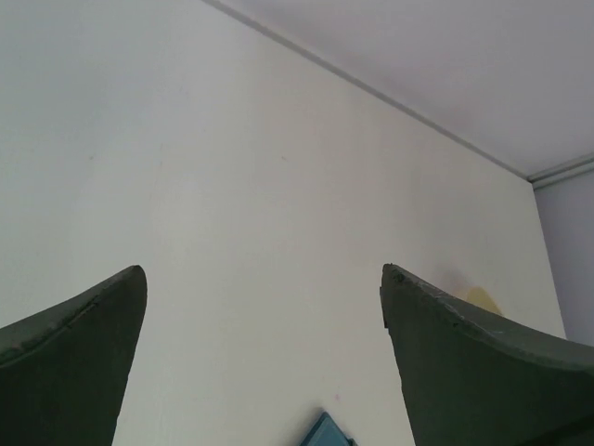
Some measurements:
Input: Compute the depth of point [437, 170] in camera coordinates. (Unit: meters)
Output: 0.688 m.
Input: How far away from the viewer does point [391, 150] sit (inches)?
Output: 24.5 in.
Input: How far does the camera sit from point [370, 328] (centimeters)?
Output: 49.0 cm.
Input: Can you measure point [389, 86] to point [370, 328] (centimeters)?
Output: 37.5 cm.
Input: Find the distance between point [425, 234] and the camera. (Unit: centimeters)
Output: 61.4 cm.
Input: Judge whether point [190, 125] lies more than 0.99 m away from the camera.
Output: Nope.
